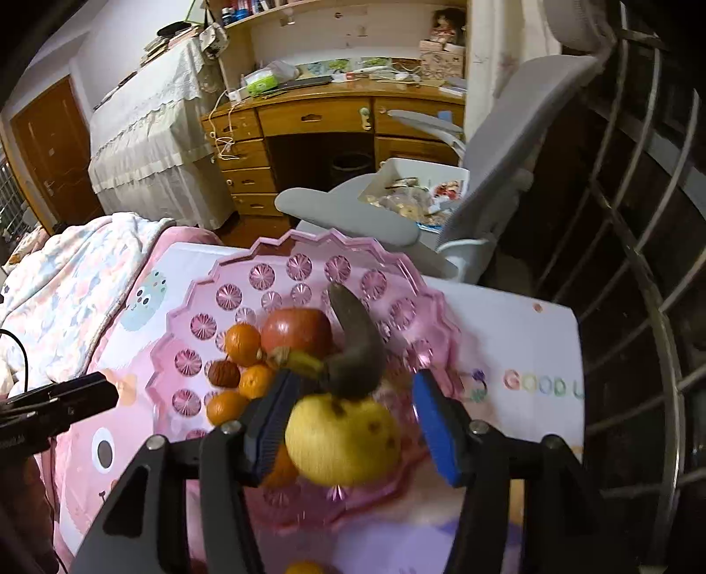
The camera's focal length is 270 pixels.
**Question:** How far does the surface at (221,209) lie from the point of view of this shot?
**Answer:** 1.36m

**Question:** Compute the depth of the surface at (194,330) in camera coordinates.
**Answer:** 0.24m

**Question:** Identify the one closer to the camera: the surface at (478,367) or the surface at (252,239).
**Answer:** the surface at (478,367)

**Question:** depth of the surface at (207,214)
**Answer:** 1.29m

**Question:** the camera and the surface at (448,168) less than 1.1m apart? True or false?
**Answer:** true

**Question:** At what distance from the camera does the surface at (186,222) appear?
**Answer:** 1.36m

